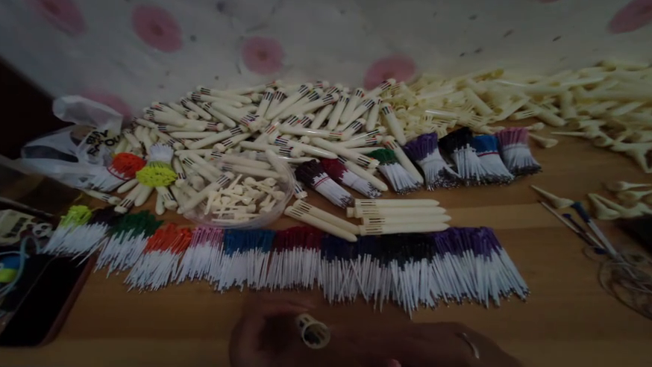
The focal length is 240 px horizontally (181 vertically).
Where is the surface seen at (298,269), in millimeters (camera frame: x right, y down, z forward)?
(-37, 152, 302)

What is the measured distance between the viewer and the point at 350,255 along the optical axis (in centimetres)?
31.9

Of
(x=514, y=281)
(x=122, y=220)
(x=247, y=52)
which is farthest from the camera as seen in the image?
(x=247, y=52)

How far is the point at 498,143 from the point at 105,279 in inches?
26.48

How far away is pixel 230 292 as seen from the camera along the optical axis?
280 millimetres

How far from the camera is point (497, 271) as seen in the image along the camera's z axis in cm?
30.8

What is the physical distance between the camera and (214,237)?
0.334 meters

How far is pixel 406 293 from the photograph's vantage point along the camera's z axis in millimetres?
285

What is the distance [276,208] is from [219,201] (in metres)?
0.094

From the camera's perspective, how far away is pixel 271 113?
1.457ft

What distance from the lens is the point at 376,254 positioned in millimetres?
321

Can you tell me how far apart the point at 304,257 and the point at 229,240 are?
11.7 centimetres

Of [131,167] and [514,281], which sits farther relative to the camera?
[131,167]

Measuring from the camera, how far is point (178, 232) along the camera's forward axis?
32.9cm

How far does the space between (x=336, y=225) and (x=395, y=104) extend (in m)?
0.358

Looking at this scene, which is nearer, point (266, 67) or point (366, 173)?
point (366, 173)

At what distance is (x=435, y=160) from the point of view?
0.399 m

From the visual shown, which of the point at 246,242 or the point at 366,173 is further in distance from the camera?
the point at 366,173

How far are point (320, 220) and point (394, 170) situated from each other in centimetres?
15.6

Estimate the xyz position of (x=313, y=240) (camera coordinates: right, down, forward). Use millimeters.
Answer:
(-19, 108, 332)

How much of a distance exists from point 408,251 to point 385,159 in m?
0.191

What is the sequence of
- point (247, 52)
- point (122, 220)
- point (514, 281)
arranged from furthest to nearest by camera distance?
point (247, 52) > point (122, 220) > point (514, 281)

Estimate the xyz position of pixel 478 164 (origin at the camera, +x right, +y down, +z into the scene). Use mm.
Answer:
(216, -35, 392)
